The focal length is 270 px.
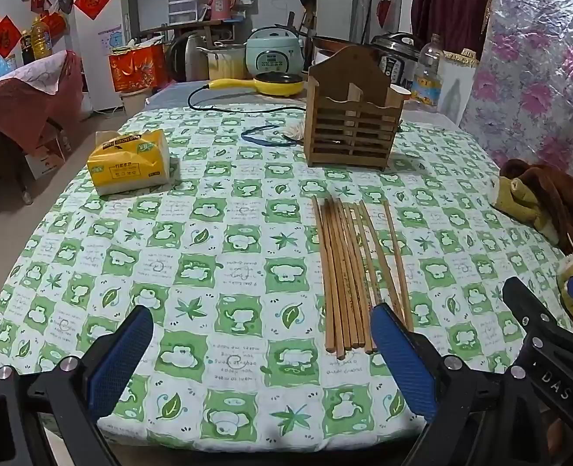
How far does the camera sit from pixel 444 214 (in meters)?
0.371

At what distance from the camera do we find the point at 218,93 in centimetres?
69.6

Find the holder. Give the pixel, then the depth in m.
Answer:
(351, 118), 0.376 m

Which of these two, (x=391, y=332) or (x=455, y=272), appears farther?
(x=455, y=272)

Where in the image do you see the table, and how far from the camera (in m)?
(218, 266), 0.275 m

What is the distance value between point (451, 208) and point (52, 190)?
6.042ft

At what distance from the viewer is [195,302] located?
0.243 metres

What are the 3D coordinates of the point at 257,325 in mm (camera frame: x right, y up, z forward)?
(-26, -84, 234)

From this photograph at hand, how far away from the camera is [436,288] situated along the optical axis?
0.902 ft

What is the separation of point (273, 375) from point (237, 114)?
1.780 ft

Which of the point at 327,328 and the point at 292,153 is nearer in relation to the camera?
the point at 327,328

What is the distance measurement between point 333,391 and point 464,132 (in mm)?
828

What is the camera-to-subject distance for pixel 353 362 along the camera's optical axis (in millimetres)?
214

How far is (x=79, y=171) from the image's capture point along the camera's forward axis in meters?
1.276

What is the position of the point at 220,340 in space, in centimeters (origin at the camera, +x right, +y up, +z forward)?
(-5.7, -9.5, 21.8)

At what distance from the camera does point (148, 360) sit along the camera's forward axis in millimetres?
194

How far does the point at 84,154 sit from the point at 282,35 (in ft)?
4.989

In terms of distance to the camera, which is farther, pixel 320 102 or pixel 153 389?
pixel 320 102

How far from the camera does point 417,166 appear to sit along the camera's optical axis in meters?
0.464
